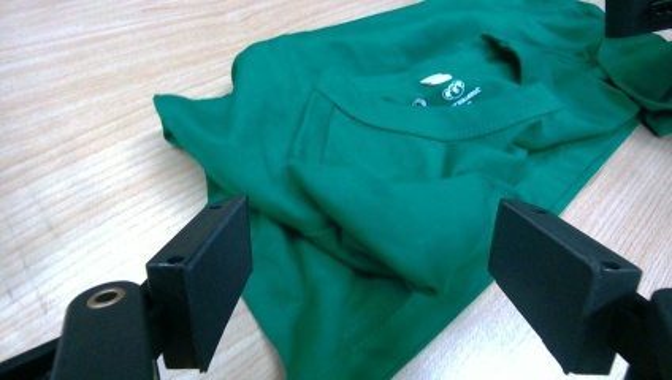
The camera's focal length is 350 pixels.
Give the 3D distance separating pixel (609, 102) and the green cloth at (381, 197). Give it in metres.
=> 0.180 metres
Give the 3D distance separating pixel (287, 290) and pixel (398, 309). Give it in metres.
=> 0.044 metres
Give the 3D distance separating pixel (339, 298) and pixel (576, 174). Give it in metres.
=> 0.147 metres
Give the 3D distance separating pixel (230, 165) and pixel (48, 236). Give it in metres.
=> 0.081 metres
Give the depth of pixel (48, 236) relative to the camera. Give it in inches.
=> 5.5 inches
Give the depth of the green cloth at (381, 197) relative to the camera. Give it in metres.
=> 0.132 metres
